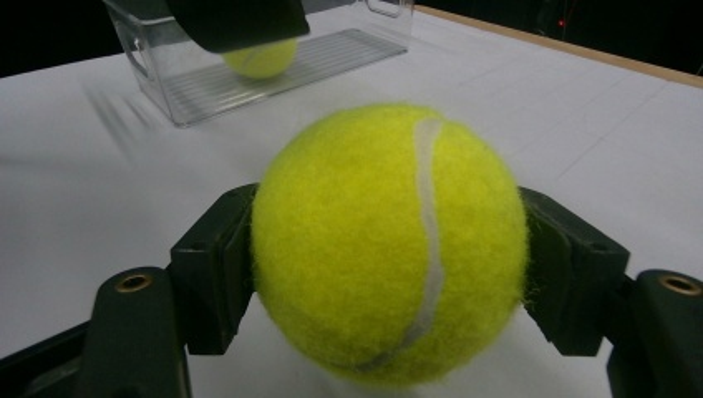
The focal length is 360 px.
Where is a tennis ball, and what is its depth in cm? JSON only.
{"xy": [388, 229], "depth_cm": 5.4}
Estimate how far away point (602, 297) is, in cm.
6.2
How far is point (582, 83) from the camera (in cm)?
32.1
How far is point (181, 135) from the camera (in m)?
0.25
